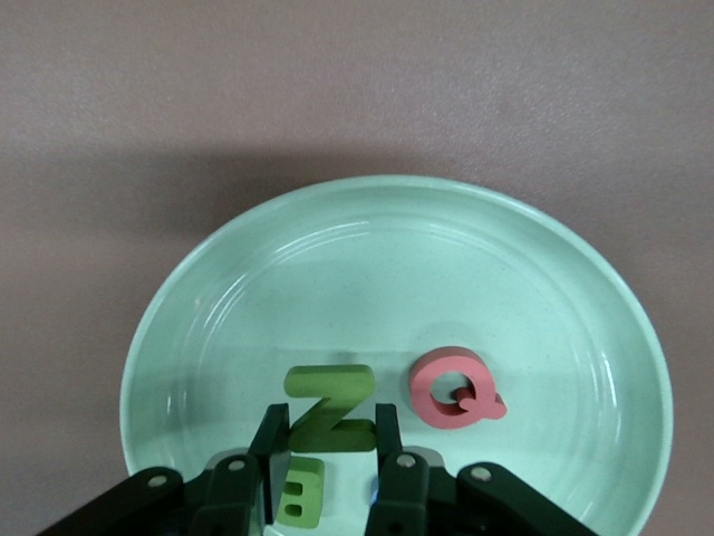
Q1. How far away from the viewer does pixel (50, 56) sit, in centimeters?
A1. 15.1

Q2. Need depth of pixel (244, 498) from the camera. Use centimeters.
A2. 9.8

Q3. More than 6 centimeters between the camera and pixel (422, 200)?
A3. Yes.

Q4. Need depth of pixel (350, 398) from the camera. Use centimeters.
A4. 15.2

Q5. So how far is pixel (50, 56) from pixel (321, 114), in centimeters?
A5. 9.8

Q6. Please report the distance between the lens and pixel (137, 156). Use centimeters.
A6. 15.8

